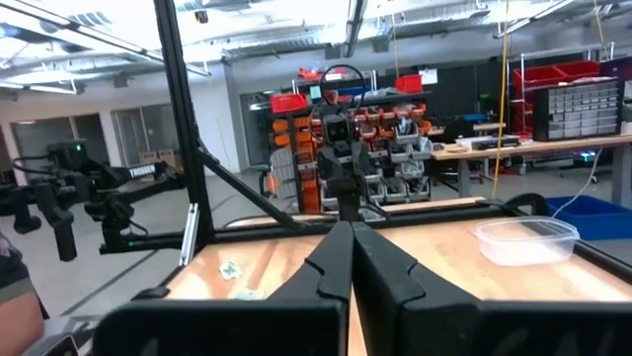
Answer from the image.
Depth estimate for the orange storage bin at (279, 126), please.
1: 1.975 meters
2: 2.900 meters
2
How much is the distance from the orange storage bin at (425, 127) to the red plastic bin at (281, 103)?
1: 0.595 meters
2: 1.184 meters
2
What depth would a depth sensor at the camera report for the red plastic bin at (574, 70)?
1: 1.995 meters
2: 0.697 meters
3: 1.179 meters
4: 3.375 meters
4
